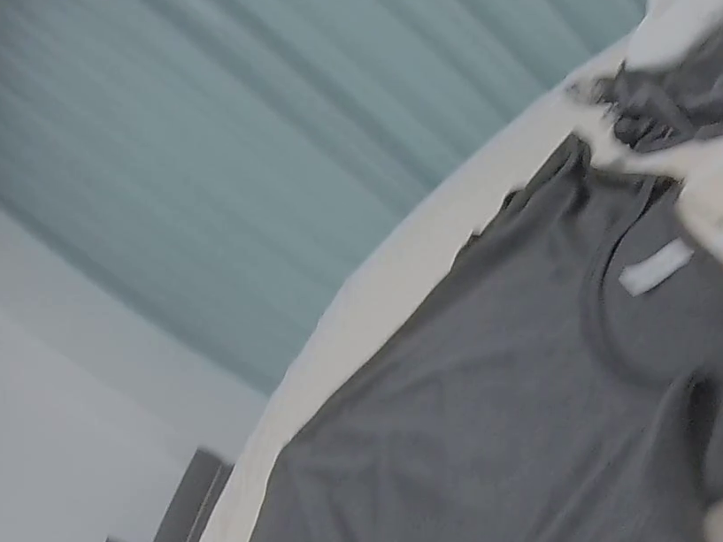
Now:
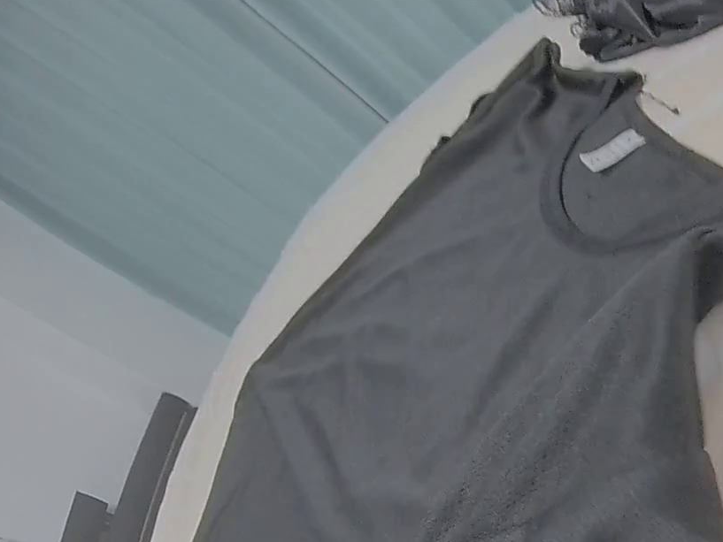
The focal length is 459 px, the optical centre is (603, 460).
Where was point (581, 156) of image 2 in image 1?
[621, 271]
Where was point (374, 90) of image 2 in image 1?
[410, 165]
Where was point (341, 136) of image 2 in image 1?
[378, 208]
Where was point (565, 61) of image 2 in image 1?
[599, 158]
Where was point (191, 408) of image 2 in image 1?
[225, 468]
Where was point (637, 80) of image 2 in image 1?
[676, 183]
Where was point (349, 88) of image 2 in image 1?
[386, 162]
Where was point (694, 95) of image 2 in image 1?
out of view
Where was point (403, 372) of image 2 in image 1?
[439, 498]
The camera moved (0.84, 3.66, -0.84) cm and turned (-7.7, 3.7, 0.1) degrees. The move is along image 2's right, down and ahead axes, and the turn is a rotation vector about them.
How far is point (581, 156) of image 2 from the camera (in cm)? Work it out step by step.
In image 1: (621, 271)
Lens distortion: too large to triangulate
Depth by eye: about 22.6 cm
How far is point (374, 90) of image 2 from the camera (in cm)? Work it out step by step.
In image 1: (410, 165)
Lens distortion: too large to triangulate
Depth by eye: about 121.4 cm
